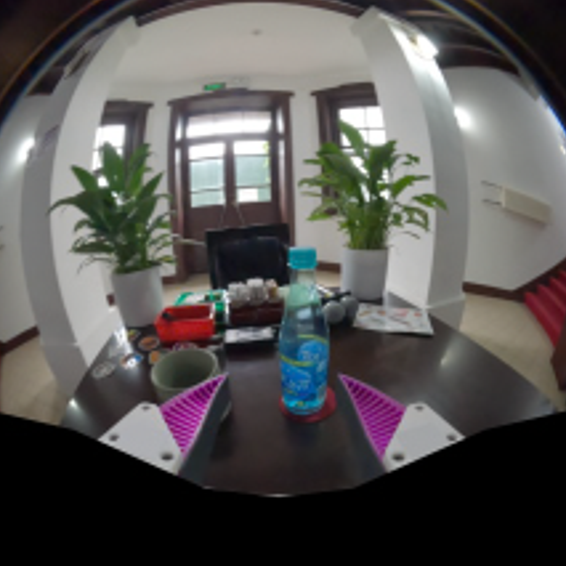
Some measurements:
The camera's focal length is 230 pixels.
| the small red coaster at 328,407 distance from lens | 30.2 cm. |
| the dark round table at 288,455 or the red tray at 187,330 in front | The dark round table. |
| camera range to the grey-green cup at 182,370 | 31.5 cm. |
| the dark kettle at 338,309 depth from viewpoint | 52.4 cm. |
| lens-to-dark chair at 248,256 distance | 107.8 cm. |
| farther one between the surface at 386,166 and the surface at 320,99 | The surface at 320,99. |
